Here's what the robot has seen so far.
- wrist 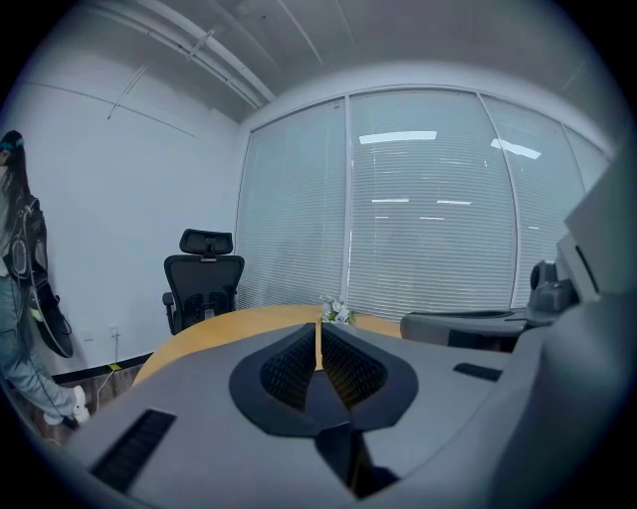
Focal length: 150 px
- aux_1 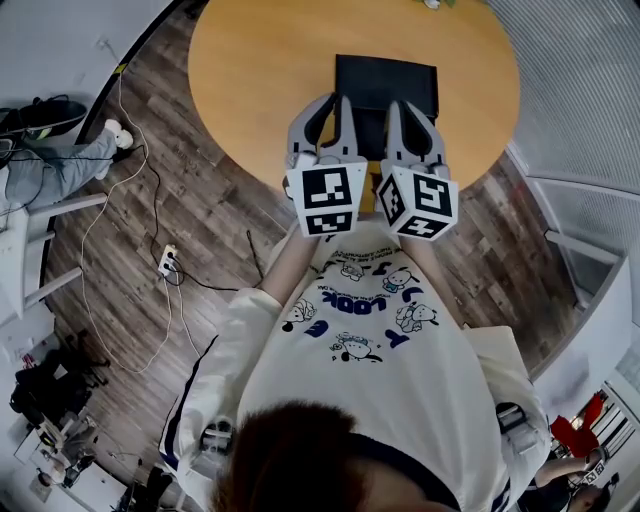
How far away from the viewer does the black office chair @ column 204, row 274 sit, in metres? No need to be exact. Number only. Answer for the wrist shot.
0.81
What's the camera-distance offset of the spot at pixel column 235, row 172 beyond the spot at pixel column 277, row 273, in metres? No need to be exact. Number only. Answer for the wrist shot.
0.20
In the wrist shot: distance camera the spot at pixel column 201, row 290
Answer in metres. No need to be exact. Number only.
0.83
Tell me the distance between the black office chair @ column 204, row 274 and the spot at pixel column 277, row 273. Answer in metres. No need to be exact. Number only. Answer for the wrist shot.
0.52
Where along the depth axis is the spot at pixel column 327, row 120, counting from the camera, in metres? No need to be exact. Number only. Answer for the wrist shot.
0.97
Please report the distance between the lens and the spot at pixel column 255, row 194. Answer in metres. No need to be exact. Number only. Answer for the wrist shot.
1.25
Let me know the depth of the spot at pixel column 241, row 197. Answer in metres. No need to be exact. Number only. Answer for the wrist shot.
1.33
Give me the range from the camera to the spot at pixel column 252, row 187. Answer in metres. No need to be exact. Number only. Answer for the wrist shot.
1.27
